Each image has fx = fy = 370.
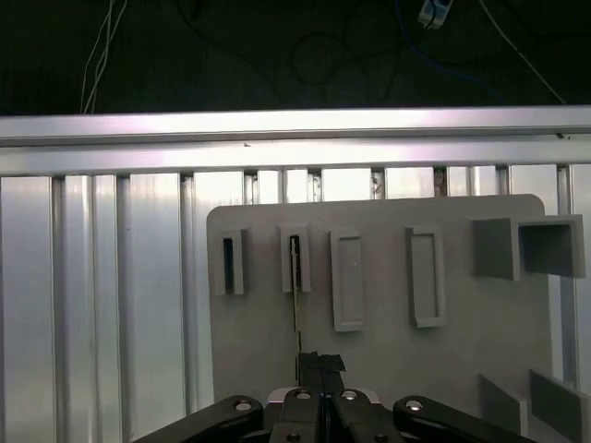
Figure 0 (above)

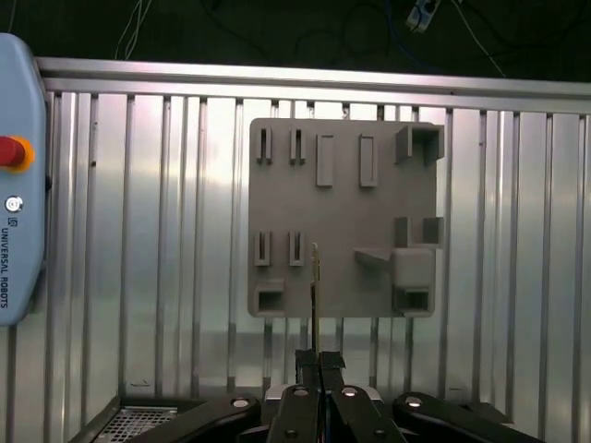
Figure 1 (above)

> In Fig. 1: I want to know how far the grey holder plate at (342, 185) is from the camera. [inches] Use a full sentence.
The distance from the camera to the grey holder plate at (342, 185) is 15.8 inches.
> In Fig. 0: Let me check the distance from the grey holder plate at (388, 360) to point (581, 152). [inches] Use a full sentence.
From the grey holder plate at (388, 360) to point (581, 152) it is 7.1 inches.
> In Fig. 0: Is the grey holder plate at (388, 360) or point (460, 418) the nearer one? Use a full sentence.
In the depth comparison of the grey holder plate at (388, 360) and point (460, 418), the closer one is point (460, 418).
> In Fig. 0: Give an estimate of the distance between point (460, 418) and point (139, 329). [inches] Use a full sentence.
In the real scene, point (460, 418) and point (139, 329) are separated by 7.4 inches, point to point.
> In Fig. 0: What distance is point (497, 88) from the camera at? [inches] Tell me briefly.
The image puts point (497, 88) at a depth of 42.0 inches.
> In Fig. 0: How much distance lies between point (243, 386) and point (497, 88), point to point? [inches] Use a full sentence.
The actual distance between point (243, 386) and point (497, 88) is close to 46.1 inches.
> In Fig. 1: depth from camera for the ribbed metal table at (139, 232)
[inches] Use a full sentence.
The distance from the camera to the ribbed metal table at (139, 232) is 15.8 inches.
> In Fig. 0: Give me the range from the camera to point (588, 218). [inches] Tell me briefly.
Point (588, 218) sits 9.1 inches from the camera.
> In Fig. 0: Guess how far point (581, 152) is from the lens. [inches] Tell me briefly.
The z-distance from the camera to point (581, 152) is 9.1 inches.
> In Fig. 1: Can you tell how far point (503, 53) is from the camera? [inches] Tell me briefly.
Point (503, 53) lies at roughly 49.8 inches from the camera.
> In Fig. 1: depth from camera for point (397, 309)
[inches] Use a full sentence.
From the look of it, point (397, 309) is 15.4 inches from the camera.
